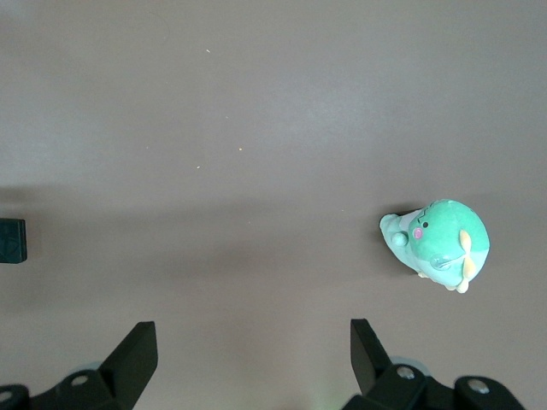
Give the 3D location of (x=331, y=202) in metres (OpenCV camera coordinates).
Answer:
(0.102, -0.008, 0.607)

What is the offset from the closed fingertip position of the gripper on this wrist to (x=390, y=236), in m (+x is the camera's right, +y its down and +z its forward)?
(0.205, -0.009, 0.395)

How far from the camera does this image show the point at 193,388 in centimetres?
67.1

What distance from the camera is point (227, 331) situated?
65.0 centimetres

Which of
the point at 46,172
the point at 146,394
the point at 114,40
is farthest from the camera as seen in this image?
the point at 146,394

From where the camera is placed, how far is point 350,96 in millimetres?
577

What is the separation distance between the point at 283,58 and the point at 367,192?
28.0 centimetres

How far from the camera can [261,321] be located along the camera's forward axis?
2.120 feet

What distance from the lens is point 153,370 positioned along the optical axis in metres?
0.15

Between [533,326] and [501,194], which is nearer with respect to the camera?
[501,194]

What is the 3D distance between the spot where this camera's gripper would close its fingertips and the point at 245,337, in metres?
0.53

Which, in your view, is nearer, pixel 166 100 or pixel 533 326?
pixel 166 100

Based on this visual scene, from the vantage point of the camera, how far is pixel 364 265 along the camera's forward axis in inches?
24.63

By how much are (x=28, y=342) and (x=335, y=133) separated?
729 millimetres

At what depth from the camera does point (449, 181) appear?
1.963ft

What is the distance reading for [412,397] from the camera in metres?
0.09

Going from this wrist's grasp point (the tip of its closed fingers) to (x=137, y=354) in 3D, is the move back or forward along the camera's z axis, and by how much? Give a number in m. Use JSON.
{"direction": "back", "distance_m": 0.034}

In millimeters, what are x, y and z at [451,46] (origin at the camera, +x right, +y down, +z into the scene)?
(302, -274, 562)

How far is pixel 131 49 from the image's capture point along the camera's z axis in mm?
568

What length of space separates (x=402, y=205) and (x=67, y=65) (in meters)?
0.65

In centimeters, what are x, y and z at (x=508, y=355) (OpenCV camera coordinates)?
(46.3, 29.8, 65.3)

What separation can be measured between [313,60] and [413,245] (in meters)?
0.35

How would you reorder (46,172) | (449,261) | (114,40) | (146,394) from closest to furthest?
(449,261), (114,40), (46,172), (146,394)

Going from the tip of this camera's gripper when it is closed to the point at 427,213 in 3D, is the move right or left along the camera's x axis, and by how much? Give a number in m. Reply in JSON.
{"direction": "right", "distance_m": 0.227}

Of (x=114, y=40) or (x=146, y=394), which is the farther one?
(x=146, y=394)

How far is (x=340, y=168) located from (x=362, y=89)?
0.468 feet

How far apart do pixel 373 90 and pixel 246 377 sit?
60.3cm
